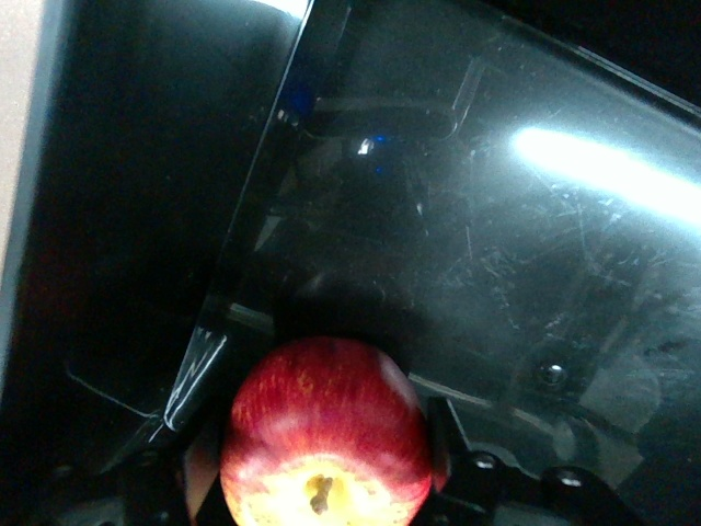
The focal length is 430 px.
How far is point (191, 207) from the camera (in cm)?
12.6
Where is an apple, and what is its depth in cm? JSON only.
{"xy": [324, 446], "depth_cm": 12.1}
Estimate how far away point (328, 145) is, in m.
0.156
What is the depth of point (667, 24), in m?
0.135
